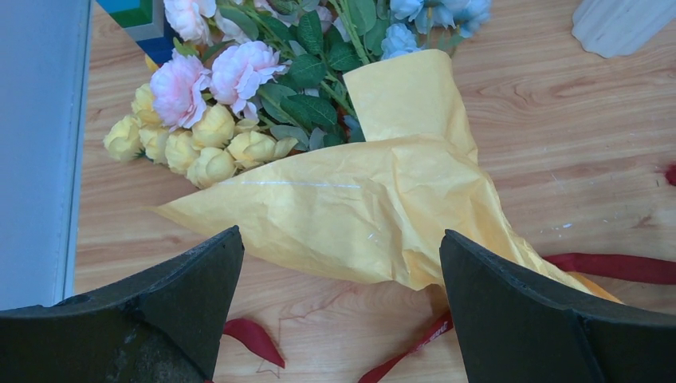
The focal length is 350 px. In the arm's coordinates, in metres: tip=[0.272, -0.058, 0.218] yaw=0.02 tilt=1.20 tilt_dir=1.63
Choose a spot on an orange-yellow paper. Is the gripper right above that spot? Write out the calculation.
Orange-yellow paper: pixel (343, 211)
Where the gripper would land: (354, 262)
Offset right in the picture ≈ -0.006 m
Offset up in the picture ≈ 0.035 m
Picture right, in the arm's axes = (cos(yaw), sin(yaw)) = (cos(0.02), sin(0.02)) = (1.000, 0.020)
Picture up, in the arm's axes = (-sin(yaw), cos(yaw)) = (-0.020, 1.000)
Move = offset right × picture right + offset up × picture up = -0.006 × (1.000, 0.020) + 0.035 × (-0.020, 1.000) = (-0.007, 0.035) m
New position = tip + move = (0.272, -0.058) + (-0.007, 0.035) = (0.265, -0.023) m
Distance to move = √((-0.007)² + 0.035²) = 0.036 m
Lined up (within 0.02 m)? 0.036 ≥ 0.02, so no
